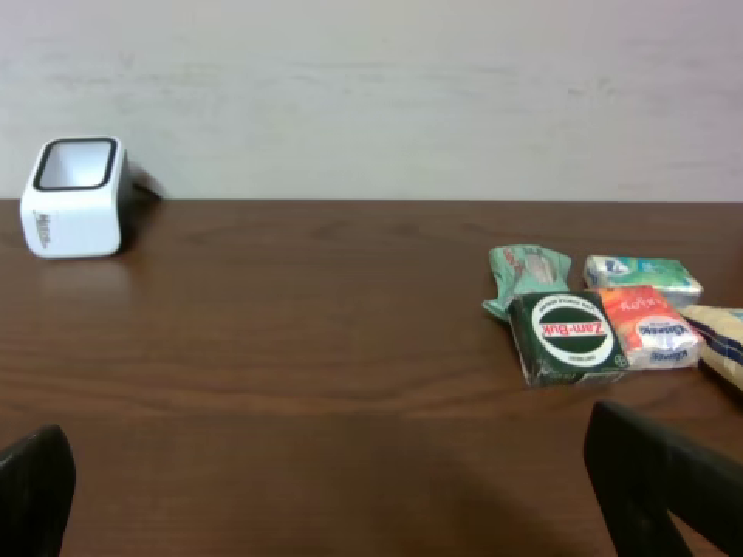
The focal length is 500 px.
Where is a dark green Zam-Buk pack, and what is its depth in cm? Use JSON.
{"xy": [570, 348], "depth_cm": 33.6}
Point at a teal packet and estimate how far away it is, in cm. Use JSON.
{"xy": [531, 268], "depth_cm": 41.6}
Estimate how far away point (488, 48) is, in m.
0.524
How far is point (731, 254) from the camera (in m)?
0.505
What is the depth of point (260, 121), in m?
0.564
